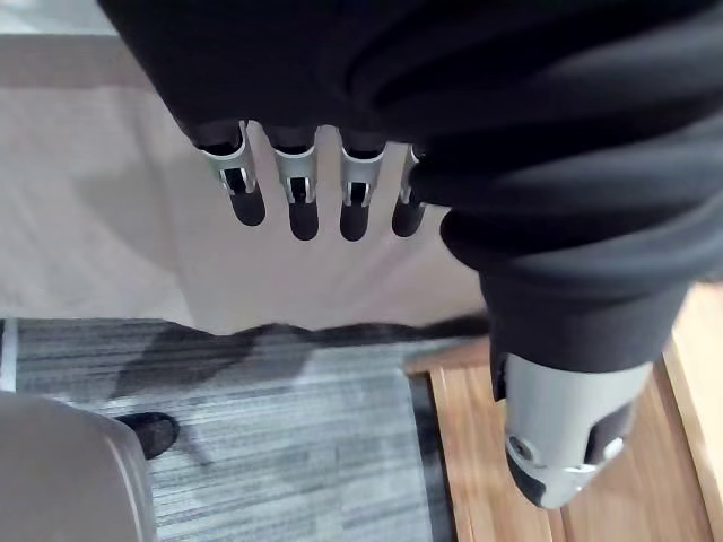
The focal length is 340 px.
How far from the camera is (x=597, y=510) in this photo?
1.360 feet

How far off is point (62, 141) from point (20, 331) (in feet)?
1.752

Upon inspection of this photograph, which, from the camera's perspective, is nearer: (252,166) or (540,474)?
(540,474)

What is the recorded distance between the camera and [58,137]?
0.125 metres

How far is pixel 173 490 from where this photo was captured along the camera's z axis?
50.5 cm

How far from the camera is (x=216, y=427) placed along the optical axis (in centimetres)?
54.8

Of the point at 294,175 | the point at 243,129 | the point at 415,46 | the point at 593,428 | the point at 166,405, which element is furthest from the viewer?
the point at 166,405

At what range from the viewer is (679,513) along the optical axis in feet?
1.090

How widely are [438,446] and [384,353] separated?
0.205 meters

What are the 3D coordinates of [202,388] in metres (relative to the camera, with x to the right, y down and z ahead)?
(-0.272, 0.173, 0.556)

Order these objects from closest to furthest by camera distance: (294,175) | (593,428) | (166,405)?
(593,428)
(294,175)
(166,405)

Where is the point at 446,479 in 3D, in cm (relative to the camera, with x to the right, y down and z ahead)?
(14.5, 37.4, 64.9)

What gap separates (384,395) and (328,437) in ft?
0.417

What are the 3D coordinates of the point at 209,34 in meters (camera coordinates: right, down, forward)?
(-0.028, -0.043, 0.059)

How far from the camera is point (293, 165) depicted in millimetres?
138

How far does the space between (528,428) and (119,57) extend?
0.513 feet

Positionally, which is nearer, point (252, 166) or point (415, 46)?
point (415, 46)

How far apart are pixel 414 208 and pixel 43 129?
14.6 cm

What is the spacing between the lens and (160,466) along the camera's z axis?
1.666 ft

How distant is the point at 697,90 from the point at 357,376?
0.648 m

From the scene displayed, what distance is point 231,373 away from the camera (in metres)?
0.578

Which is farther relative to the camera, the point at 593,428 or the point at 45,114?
the point at 45,114

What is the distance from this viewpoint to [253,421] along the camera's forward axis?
22.48 inches
